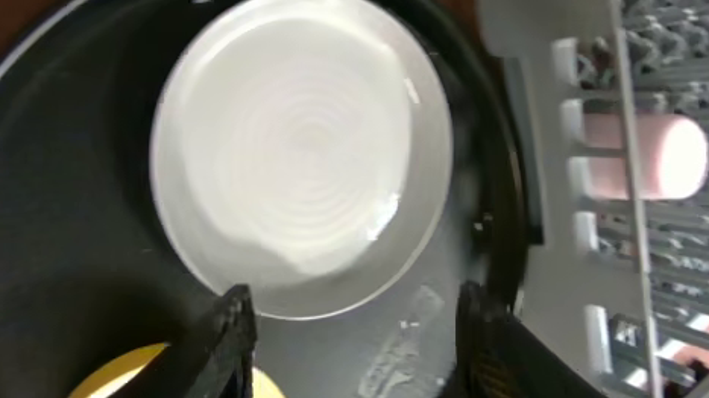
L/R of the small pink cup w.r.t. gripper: Right
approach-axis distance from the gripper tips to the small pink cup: 21.8 cm
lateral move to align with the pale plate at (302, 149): Left 3.3 cm
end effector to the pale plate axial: 19.1 cm
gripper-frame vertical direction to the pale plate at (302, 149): Down
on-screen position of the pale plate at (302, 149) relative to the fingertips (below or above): Above
